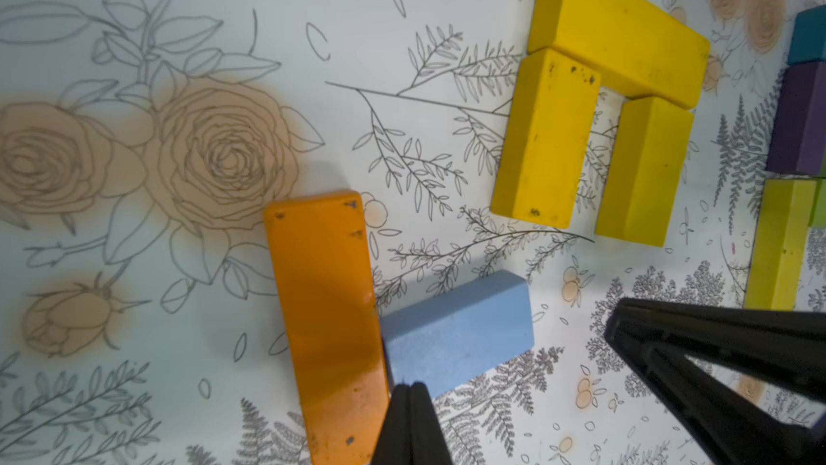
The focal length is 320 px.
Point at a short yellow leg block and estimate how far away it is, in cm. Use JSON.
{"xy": [555, 100], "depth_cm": 11.9}
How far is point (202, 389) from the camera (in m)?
0.101
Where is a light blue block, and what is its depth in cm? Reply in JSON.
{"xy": [459, 333], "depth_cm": 11.8}
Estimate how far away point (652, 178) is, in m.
0.146
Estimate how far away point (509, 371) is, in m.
0.148
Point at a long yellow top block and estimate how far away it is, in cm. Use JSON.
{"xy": [593, 20], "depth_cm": 12.1}
